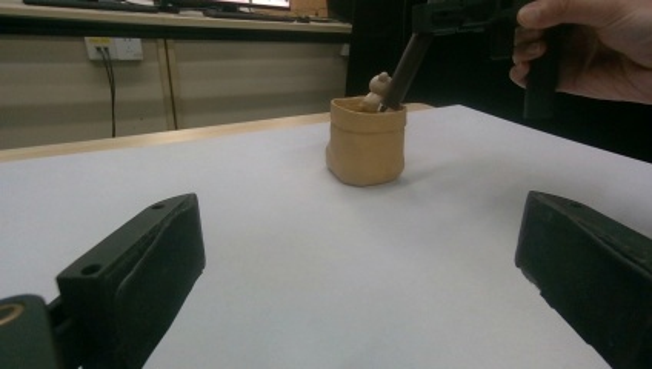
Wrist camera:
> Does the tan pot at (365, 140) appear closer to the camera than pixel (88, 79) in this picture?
Yes.
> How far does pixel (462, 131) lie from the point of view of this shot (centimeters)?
Approx. 53.3cm.
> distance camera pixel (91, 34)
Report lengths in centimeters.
Approx. 111.6cm.
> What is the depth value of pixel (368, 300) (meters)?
Approx. 0.212m.
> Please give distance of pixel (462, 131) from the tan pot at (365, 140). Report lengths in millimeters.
Approx. 284mm.
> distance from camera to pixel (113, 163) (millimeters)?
Approx. 340mm.
